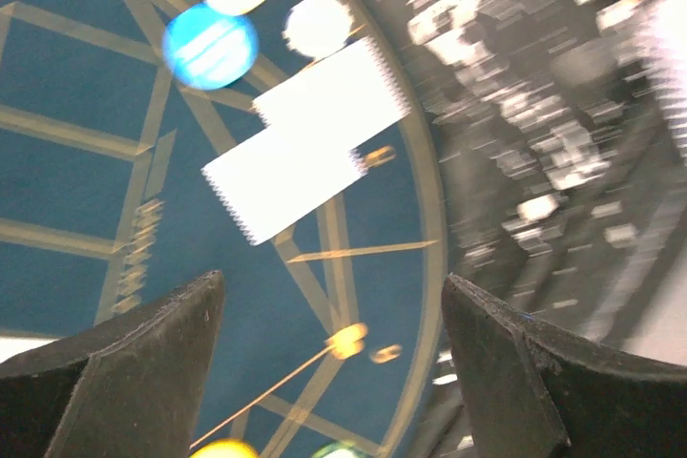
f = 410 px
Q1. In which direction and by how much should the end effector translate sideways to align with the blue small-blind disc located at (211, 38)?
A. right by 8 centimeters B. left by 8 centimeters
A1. B. left by 8 centimeters

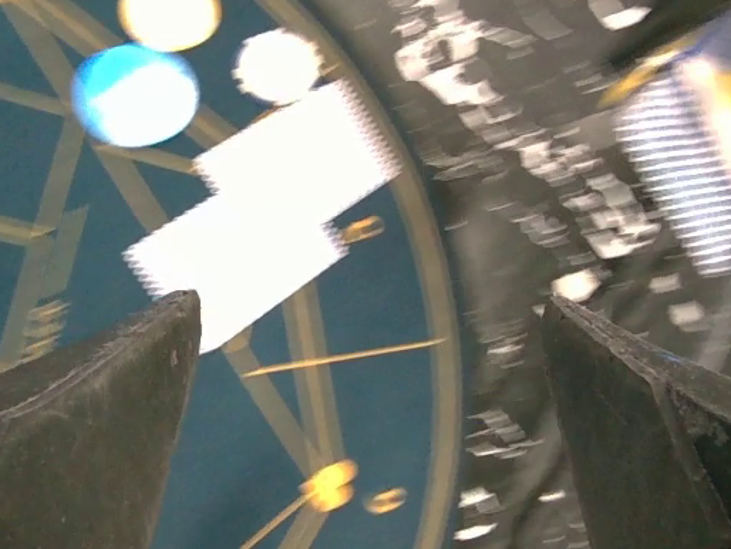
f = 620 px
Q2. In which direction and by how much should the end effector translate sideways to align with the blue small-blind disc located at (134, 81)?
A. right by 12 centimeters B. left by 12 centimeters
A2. B. left by 12 centimeters

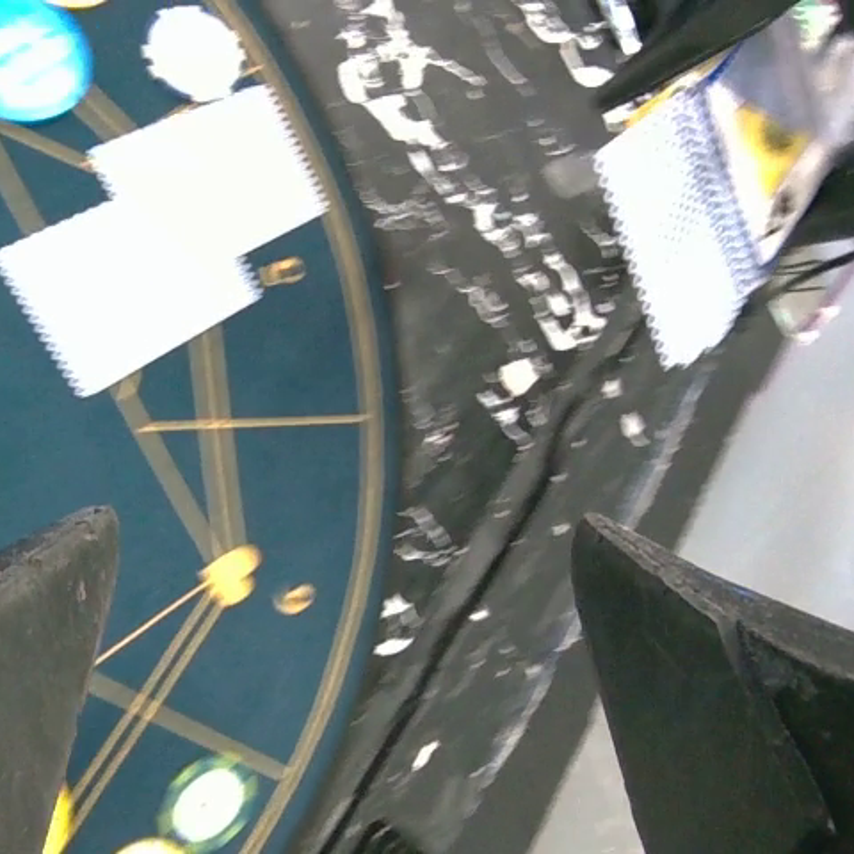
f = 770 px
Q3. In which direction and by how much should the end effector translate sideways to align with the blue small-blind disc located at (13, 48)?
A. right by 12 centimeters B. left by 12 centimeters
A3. B. left by 12 centimeters

